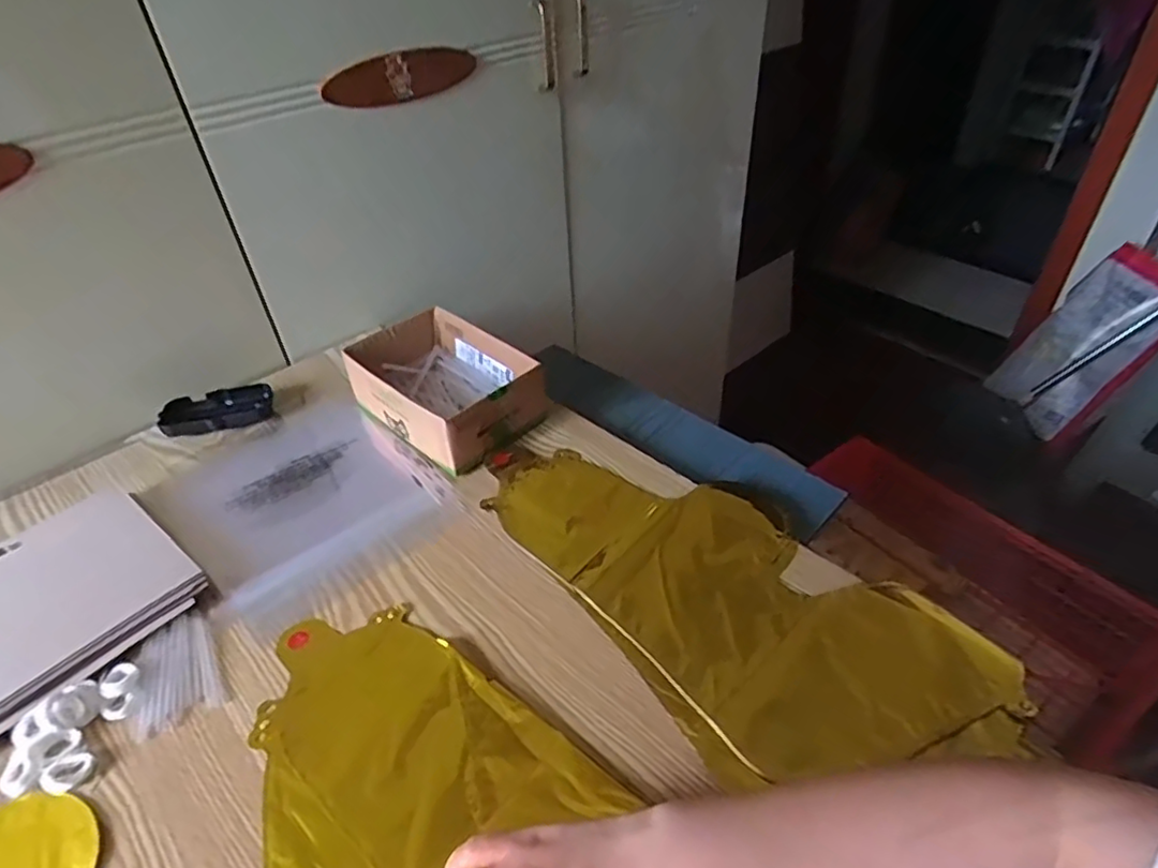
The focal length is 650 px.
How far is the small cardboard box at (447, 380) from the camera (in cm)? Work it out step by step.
Opposite edges: (374, 332), (519, 435)
Real span ≈ 18.2 cm
Apparent span = √((519 - 374)² + (435 - 332)²) = 178 px
Depth = focal length × real span / apparent span = 650 × 18.2 / 178 = 66.5 cm
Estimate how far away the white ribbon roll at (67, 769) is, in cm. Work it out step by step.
Opposite edges: (40, 787), (95, 759)
Real span ≈ 4.0 cm
Apparent span = √((95 - 40)² + (787 - 759)²) = 62 px
Depth = focal length × real span / apparent span = 650 × 4.0 / 62 = 41.9 cm
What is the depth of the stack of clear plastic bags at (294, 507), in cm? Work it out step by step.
Opposite edges: (191, 558), (412, 448)
Real span ≈ 23.2 cm
Apparent span = √((412 - 191)² + (558 - 448)²) = 247 px
Depth = focal length × real span / apparent span = 650 × 23.2 / 247 = 61.1 cm
